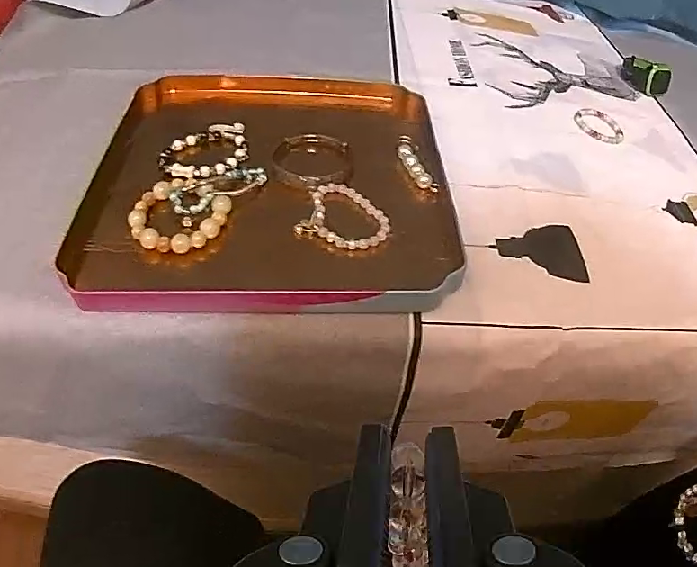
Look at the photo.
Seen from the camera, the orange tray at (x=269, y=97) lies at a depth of 460 mm.
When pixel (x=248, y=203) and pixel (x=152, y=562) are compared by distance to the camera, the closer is pixel (x=152, y=562).
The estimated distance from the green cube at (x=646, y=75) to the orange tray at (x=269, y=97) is 426 mm.
